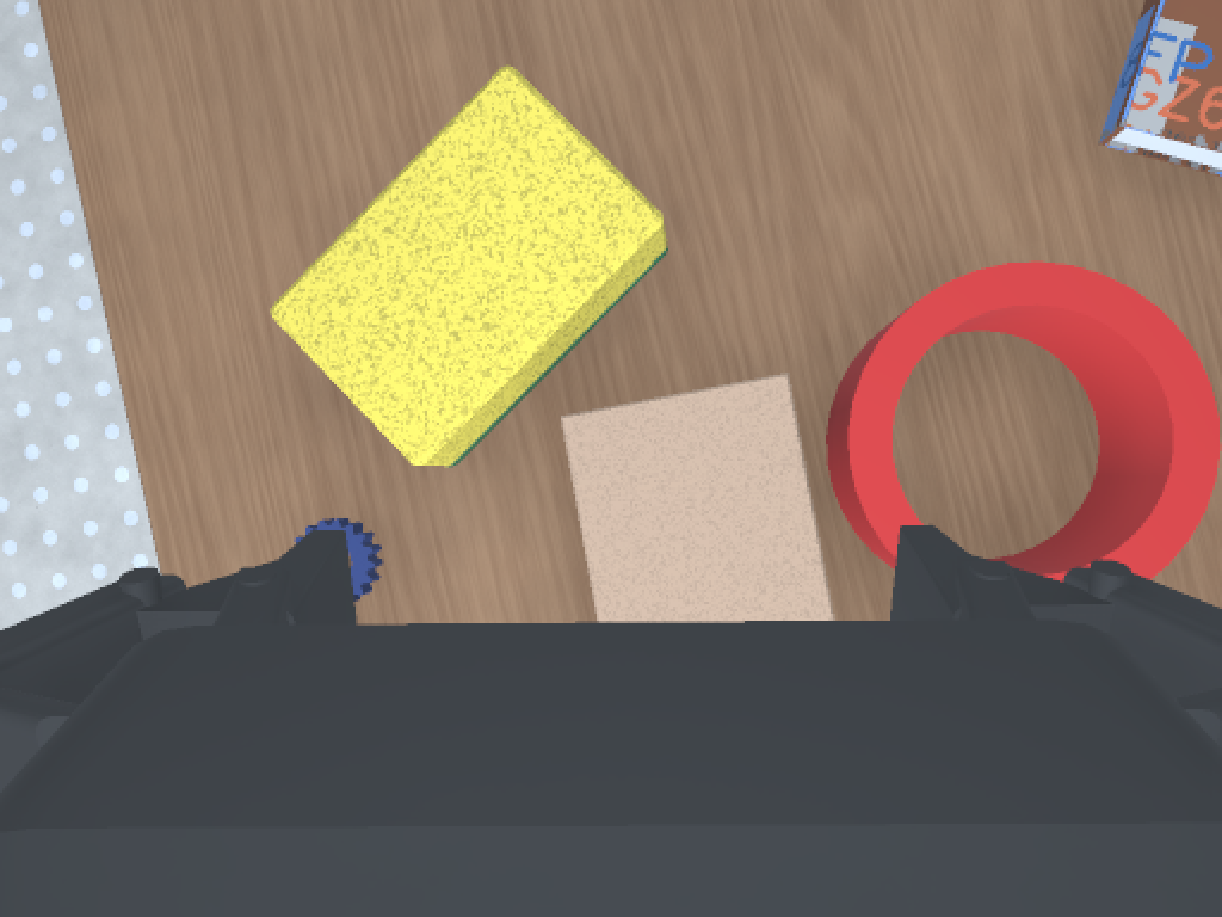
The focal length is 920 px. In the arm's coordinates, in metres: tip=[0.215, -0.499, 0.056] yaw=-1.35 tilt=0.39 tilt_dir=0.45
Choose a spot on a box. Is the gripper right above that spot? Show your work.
Box: pixel (698, 507)
Where the gripper would land: (661, 534)
Error right in the image ≈ 0.011 m
Error up in the image ≈ 0.008 m
Image right, in the arm's axes = (cos(yaw), sin(yaw)) = (cos(-1.35), sin(-1.35)) = (0.219, -0.976)
Image up, in the arm's axes = (-sin(yaw), cos(yaw)) = (0.976, 0.219)
Move = error right × image right + error up × image up = 0.011 × (0.219, -0.976) + 0.008 × (0.976, 0.219) = (0.010, -0.009) m
New position = tip + move = (0.215, -0.499) + (0.010, -0.009) = (0.225, -0.508) m
Length of the move = √(0.010² + (-0.009)²) = 0.013 m
Lined up (within 0.02 m)? 0.013 < 0.02, so yes
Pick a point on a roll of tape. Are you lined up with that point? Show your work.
Roll of tape: pixel (1118, 380)
Where the gripper would land: (661, 534)
Error right in the image ≈ 0.137 m
Error up in the image ≈ 0.045 m
Image right, in the arm's axes = (cos(yaw), sin(yaw)) = (cos(-1.35), sin(-1.35)) = (0.219, -0.976)
Image up, in the arm's axes = (-sin(yaw), cos(yaw)) = (0.976, 0.219)
Move = error right × image right + error up × image up = 0.137 × (0.219, -0.976) + 0.045 × (0.976, 0.219) = (0.074, -0.124) m
New position = tip + move = (0.215, -0.499) + (0.074, -0.124) = (0.289, -0.623) m
Length of the move = √(0.074² + (-0.124)²) = 0.144 m
Lined up (within 0.02 m)? 0.144 ≥ 0.02, so no
